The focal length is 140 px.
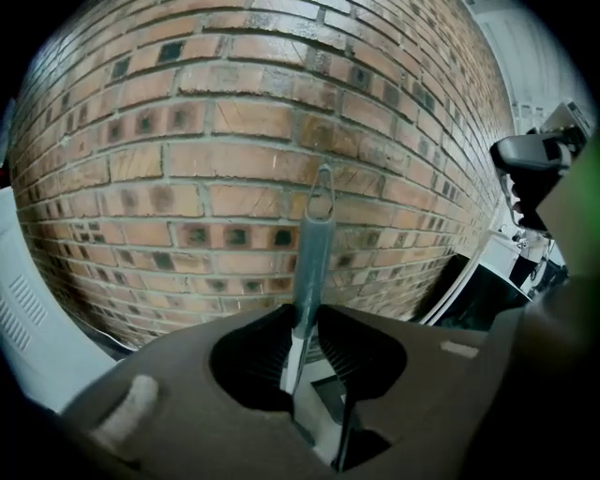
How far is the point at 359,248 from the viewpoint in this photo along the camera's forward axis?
1.017ft

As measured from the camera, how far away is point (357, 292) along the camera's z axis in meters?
0.39

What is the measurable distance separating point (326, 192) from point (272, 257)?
151mm

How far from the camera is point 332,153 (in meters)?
0.20

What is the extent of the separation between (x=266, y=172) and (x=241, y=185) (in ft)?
0.14

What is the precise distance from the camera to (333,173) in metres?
0.22

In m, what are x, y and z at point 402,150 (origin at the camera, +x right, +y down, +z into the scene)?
(0.201, -0.176, 0.228)

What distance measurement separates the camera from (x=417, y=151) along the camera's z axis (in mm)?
237

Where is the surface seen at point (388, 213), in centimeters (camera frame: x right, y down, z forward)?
(18.9, -5.3, 28.8)

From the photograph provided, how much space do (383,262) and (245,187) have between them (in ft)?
1.25

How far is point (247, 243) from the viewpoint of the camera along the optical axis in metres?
0.23

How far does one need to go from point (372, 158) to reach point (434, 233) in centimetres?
39.8

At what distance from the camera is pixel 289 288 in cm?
30.8

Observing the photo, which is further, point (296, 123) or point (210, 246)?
point (210, 246)

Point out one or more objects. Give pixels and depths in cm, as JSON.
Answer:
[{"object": "grey broom handle", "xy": [314, 248], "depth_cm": 8.9}, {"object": "brick wall", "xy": [187, 141], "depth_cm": 13.9}]

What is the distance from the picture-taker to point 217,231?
209mm

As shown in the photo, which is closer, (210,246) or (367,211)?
(210,246)
